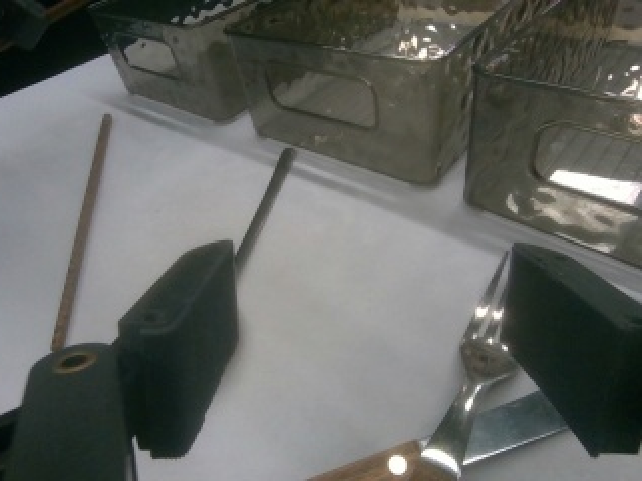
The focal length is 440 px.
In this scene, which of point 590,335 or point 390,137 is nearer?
point 590,335

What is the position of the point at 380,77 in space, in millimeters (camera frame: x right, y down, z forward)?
(31, -84, 223)

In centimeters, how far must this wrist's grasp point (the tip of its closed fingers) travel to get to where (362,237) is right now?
12.4

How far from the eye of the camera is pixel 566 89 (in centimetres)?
16.7

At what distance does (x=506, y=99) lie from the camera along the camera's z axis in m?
0.187

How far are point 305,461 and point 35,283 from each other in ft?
0.613

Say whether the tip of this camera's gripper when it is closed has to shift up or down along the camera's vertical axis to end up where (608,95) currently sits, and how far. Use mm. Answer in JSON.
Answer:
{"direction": "up", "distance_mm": 60}

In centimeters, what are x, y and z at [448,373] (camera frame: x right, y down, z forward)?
(5.1, 5.3, 17.3)

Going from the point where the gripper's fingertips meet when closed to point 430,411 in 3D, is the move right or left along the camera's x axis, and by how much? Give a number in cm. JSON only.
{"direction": "right", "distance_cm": 3.0}

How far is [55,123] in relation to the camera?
397mm

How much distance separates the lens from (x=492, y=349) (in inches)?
6.79

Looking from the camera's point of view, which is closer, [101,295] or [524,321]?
[524,321]

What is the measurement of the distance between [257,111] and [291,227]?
0.355 feet

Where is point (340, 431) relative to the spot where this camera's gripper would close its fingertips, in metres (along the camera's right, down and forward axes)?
(-0.004, 0.065, 0.050)

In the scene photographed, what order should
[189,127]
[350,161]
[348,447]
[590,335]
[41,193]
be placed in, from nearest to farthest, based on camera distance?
[590,335] → [348,447] → [350,161] → [41,193] → [189,127]

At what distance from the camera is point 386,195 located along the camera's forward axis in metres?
0.259

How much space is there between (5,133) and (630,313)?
18.82 inches

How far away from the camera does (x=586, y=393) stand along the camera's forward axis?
7.3 cm

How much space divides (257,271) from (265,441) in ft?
0.292

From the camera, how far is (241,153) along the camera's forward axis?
1.036ft

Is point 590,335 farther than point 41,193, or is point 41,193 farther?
point 41,193

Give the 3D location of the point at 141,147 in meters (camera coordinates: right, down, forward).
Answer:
(-0.141, -0.073, 0.344)

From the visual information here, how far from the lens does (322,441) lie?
16.1 centimetres

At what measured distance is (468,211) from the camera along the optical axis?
0.238 metres

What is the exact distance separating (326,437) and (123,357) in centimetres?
11.5

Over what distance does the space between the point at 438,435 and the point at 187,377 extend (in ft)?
0.346

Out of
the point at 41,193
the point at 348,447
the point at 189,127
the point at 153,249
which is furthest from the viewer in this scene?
the point at 189,127
